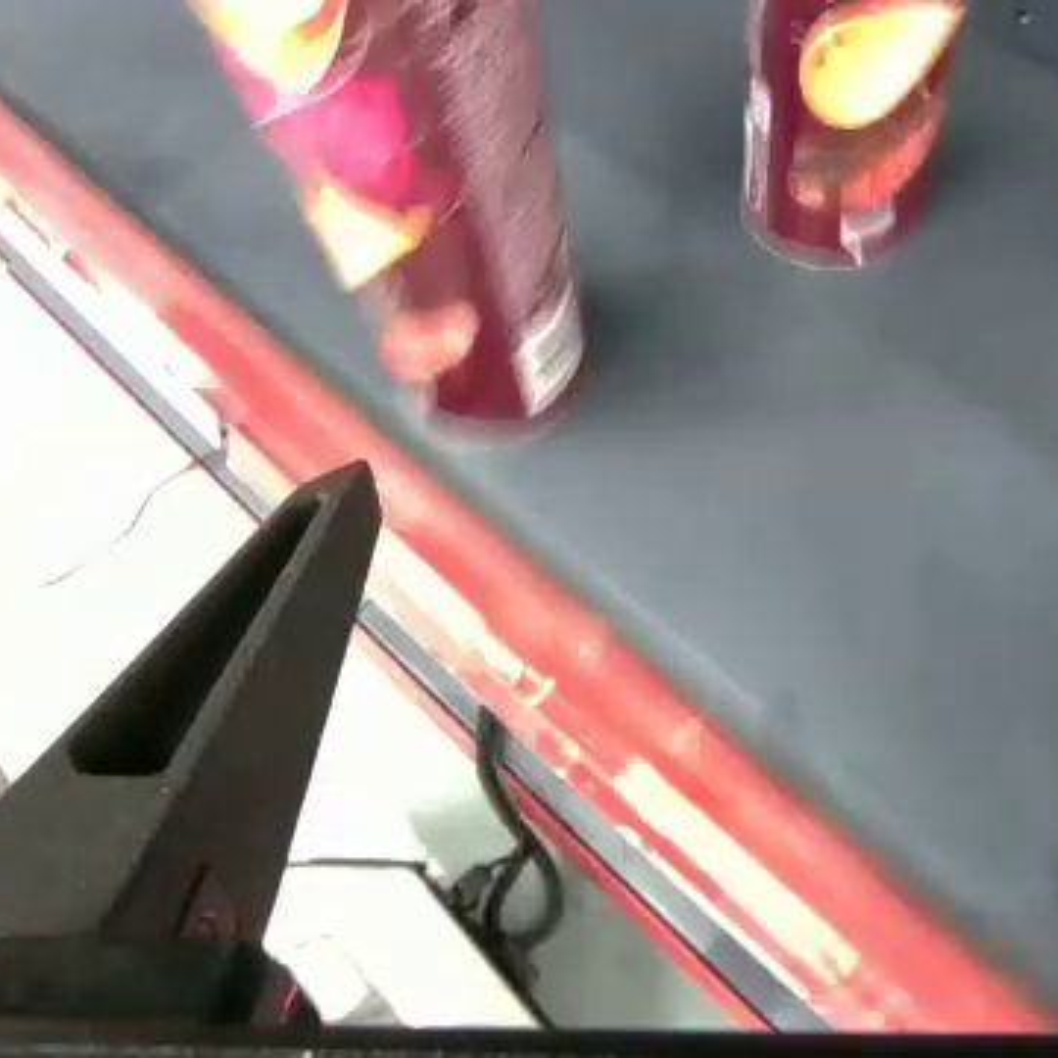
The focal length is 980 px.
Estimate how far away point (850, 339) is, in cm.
33.9
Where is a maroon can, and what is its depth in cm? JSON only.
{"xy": [853, 57], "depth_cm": 27.5}
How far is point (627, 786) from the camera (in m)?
0.29
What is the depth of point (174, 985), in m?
0.06
